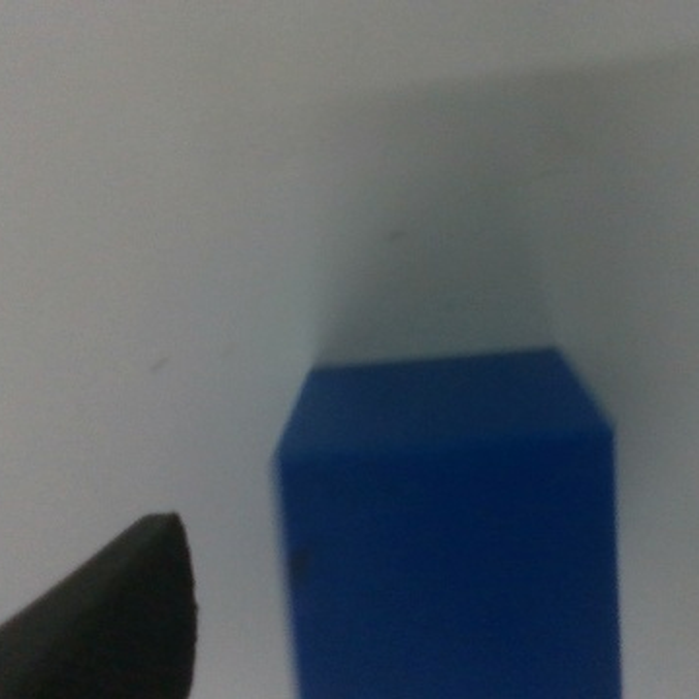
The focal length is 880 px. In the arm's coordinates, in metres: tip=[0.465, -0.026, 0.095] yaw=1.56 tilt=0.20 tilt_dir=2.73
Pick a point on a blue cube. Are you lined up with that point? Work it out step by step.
Blue cube: at (509, 507)
Where the gripper would land: (449, 508)
Gap right in the image ~ 0.010 m
Gap up in the image ~ 0.000 m
Image right, in the arm's axes = (cos(yaw), sin(yaw)) = (cos(1.56), sin(1.56)) = (0.011, 1.000)
Image up, in the arm's axes = (-sin(yaw), cos(yaw)) = (-1.000, 0.011)
Move = gap right * image right + gap up * image up = 0.010 * (0.011, 1.000) + 0.000 * (-1.000, 0.011) = (0.000, 0.010) m
New position = tip + move = (0.465, -0.026) + (0.000, 0.010) = (0.465, -0.016) m
Distance to move = sqrt(0.000**2 + 0.010**2) = 0.010 m
Lined up (within 0.02 m)? 0.010 < 0.02, so yes
